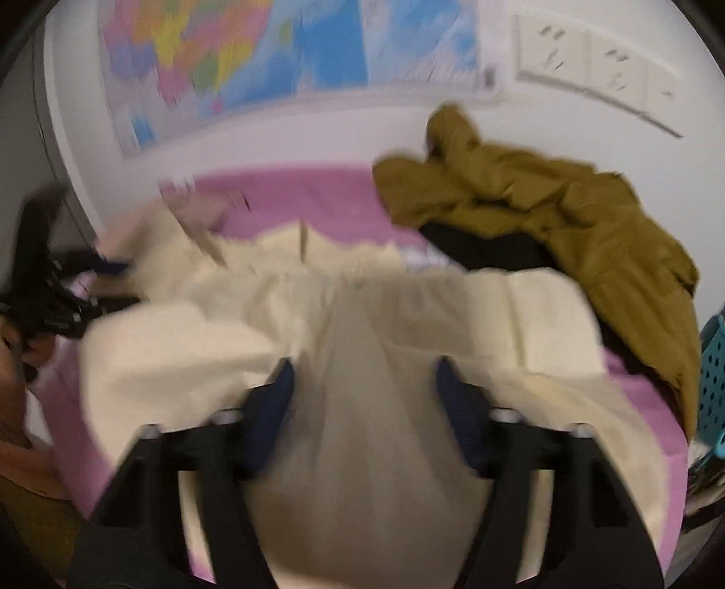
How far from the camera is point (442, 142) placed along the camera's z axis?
0.243 m

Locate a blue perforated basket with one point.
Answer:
[714, 363]

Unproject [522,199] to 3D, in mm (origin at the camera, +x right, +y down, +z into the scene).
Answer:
(134, -80, 191)

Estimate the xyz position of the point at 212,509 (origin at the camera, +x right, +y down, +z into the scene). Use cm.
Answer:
(-3.3, 4.8, 4.2)

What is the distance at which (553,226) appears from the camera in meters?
0.191

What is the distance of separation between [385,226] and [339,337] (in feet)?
0.631

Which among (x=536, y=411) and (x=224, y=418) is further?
(x=536, y=411)

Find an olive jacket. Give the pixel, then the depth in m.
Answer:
(567, 218), 0.184 m

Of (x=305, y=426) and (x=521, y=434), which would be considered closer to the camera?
(x=521, y=434)

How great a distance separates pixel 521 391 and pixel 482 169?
0.612ft

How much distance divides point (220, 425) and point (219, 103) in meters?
0.459

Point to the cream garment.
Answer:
[408,317]

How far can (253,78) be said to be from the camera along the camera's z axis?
280 millimetres

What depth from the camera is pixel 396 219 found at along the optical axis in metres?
0.271

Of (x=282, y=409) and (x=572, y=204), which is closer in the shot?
(x=282, y=409)

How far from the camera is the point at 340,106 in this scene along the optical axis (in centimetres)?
27.1

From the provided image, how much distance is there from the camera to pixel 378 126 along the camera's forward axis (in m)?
0.270

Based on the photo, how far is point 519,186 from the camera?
0.193 metres

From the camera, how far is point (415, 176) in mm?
242

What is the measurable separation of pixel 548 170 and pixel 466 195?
9.6cm
